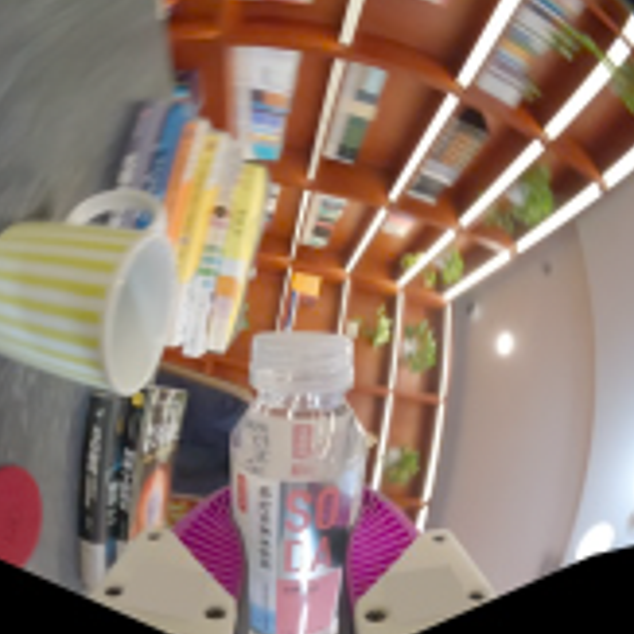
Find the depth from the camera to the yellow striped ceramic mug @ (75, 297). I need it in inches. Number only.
4.2

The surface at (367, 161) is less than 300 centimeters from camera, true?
Yes.

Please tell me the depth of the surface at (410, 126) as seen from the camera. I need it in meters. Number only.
1.444

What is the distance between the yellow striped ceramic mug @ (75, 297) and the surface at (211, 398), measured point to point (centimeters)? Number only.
87.8

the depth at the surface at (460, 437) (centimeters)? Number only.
227.3

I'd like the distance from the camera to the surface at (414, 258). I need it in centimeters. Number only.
223.6

